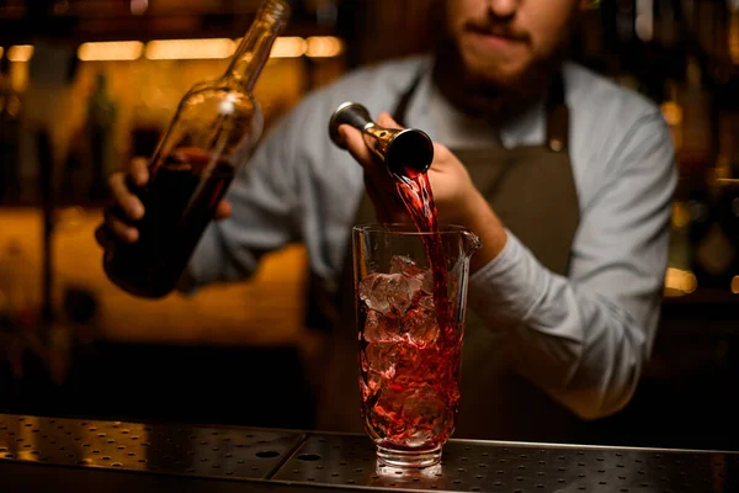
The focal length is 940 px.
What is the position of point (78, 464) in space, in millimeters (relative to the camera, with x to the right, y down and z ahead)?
(-300, 224, 965)

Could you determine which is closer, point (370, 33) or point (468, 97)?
point (468, 97)

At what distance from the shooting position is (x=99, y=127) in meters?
3.19

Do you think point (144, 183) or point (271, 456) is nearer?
point (271, 456)

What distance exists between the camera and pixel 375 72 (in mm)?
2133

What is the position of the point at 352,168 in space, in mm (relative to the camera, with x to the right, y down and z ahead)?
(-35, -165, 1980)

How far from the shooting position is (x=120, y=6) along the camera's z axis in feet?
10.3

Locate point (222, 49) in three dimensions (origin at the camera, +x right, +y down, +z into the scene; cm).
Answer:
(-51, -68, 326)

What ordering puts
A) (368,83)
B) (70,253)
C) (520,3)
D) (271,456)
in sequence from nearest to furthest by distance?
(271,456) < (520,3) < (368,83) < (70,253)

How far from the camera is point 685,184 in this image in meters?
2.74

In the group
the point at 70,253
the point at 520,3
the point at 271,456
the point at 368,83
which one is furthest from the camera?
the point at 70,253

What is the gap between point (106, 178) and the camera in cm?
313

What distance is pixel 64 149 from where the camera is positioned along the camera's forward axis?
3.12 meters

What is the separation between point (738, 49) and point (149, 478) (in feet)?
8.16

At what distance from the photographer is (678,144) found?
2.84 m

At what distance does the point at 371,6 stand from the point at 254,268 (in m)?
1.15

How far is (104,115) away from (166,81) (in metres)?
0.25

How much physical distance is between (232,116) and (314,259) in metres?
0.65

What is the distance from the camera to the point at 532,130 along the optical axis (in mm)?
1975

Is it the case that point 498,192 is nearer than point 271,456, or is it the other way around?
point 271,456

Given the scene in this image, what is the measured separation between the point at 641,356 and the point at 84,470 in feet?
3.43

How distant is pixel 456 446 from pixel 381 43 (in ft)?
6.65

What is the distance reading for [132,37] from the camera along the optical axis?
303 centimetres
